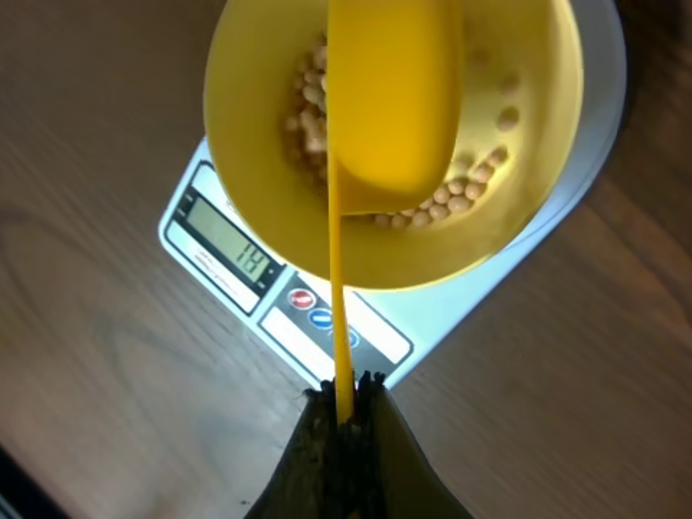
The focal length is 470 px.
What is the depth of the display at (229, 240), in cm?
25.2
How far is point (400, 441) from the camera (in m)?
0.069
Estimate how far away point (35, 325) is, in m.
0.327
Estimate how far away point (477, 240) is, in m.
0.153
